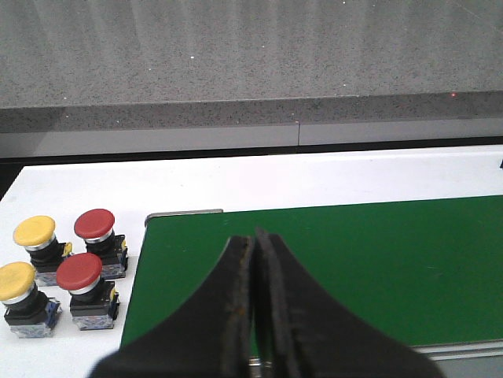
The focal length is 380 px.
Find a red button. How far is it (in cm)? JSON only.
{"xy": [95, 222], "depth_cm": 38.1}
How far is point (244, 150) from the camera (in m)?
0.589
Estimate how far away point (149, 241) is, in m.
0.369
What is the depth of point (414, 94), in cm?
52.4
